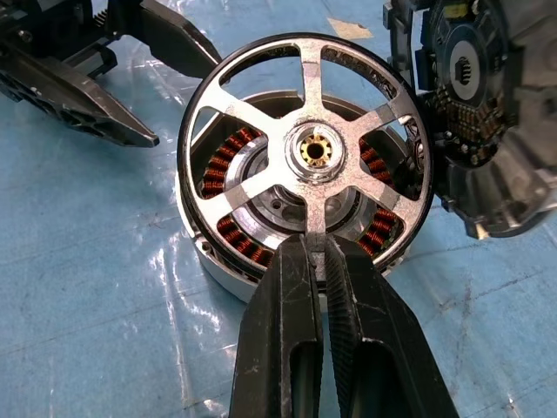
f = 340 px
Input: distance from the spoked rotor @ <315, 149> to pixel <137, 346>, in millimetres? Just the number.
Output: 97
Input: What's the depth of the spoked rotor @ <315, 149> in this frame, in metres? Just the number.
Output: 0.101
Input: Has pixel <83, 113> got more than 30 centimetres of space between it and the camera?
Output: no
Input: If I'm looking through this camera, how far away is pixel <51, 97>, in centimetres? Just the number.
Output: 12.9
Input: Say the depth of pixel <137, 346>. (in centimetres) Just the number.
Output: 12.8
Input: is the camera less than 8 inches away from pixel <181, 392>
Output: yes
